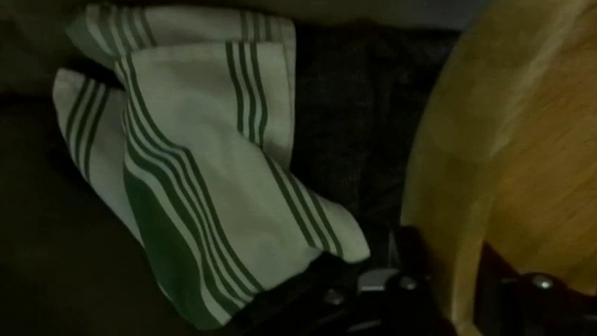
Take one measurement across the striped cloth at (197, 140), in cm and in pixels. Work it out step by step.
Physical size ≈ 29.7 cm
Endpoints: (153, 7), (251, 299)
Size in the image = sqrt((251 - 153)^2 + (299 - 7)^2) = 308 px
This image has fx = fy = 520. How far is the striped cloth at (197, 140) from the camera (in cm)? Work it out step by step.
Depth = focal length * physical size / size in the image = 520 * 29.7 / 308 = 50.1 cm
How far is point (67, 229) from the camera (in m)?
0.618
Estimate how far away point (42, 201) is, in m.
0.618
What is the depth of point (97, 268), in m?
0.618
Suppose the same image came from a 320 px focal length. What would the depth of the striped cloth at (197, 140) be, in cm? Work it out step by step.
Depth = focal length * physical size / size in the image = 320 * 29.7 / 308 = 30.9 cm
